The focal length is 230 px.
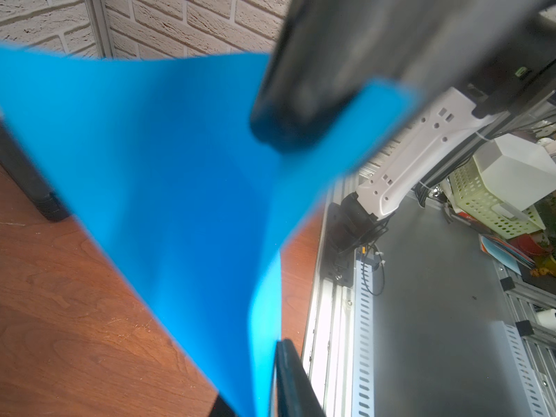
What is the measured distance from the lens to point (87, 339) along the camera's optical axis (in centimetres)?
30.5

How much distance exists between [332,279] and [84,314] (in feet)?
1.392

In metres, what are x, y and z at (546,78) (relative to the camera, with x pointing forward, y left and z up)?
(0.238, -0.253, 0.116)

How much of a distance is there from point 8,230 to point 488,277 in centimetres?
104.1

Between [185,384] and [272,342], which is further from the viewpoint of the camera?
[185,384]

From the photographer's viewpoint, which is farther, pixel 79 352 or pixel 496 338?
pixel 496 338

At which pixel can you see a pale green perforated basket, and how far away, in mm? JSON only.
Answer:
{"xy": [495, 216], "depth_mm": 688}

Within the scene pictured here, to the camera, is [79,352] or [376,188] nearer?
[79,352]

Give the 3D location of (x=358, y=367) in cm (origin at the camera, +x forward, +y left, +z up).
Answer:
(41.0, -14.0, -26.1)

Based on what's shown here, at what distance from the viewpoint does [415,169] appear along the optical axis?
0.351m

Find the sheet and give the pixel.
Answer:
(155, 162)

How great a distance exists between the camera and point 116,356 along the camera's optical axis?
30.6cm

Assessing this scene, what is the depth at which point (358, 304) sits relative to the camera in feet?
1.567

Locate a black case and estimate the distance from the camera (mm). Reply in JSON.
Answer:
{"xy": [17, 169], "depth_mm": 344}

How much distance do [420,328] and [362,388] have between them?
0.190m

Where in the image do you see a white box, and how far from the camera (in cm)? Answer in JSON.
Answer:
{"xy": [516, 169], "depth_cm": 63.2}

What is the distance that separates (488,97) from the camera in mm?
270

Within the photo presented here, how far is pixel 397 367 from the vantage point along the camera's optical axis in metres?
0.434

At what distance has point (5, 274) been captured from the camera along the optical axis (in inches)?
12.29

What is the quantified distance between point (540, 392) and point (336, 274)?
49.2 centimetres

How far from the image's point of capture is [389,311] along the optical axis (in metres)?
0.492
